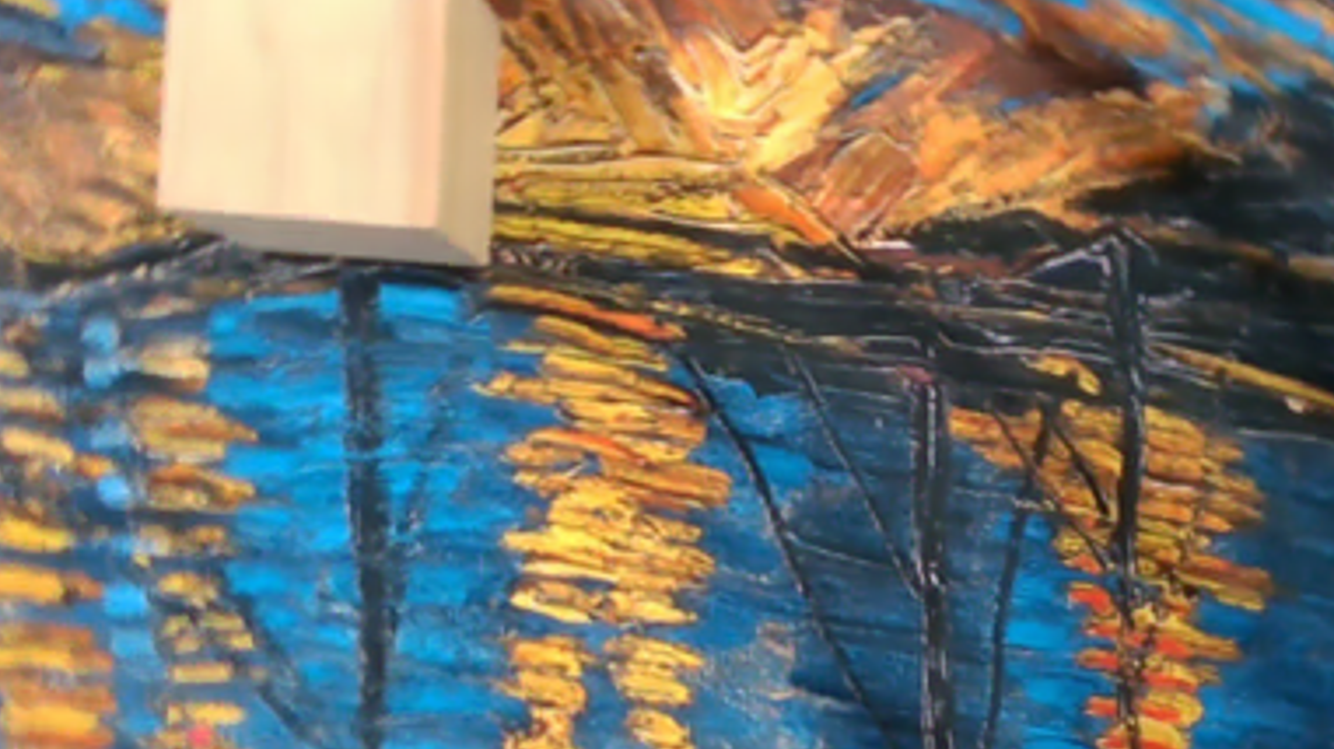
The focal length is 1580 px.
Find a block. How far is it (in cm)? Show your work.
Position in the image: (334, 29)
Edges: (162, 86), (494, 103)
Size in pixels = sqrt((494 - 162)^2 + (103 - 86)^2) = 332 px
True size ≈ 7.3 cm
Distance from the camera = focal length * true size / size in pixels = 1580 * 7.3 / 332 = 34.7 cm
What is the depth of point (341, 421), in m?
0.398
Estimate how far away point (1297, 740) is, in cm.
40.6
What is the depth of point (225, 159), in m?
0.339
